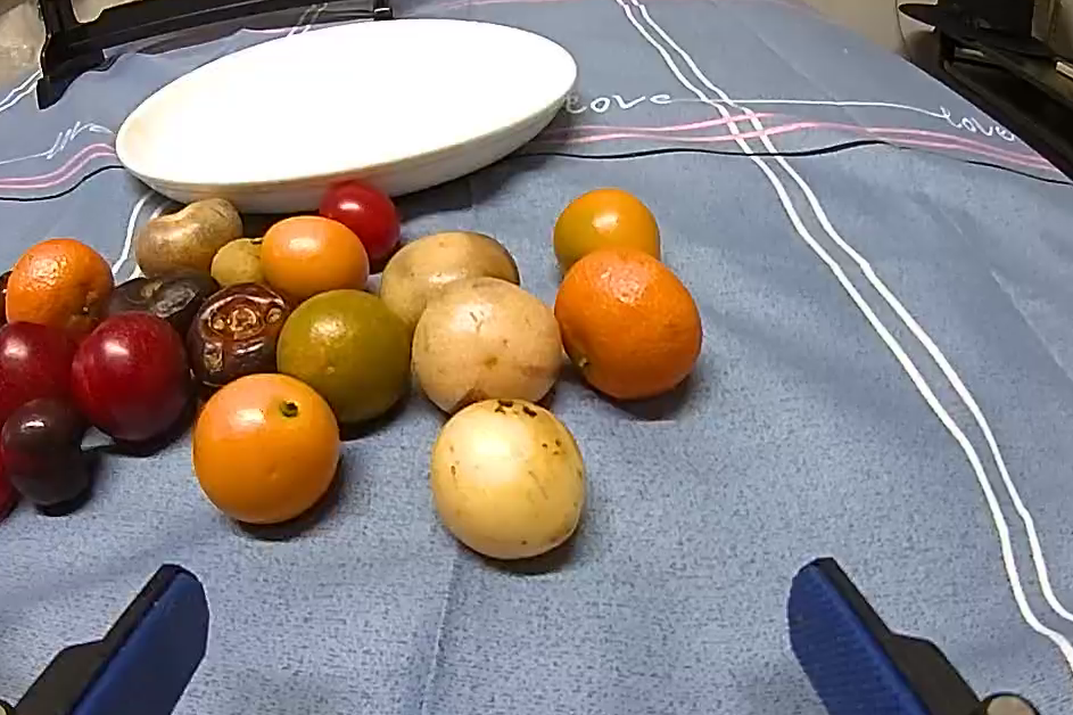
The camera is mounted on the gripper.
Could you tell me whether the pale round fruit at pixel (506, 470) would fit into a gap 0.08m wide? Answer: Yes.
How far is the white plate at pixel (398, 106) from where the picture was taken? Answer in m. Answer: Around 0.390m.
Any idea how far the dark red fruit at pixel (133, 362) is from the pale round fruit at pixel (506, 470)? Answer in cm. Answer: 11.6cm
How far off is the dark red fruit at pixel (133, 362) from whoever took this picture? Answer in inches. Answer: It's roughly 7.2in from the lens.
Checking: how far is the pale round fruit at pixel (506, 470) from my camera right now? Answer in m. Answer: 0.147m from the camera.
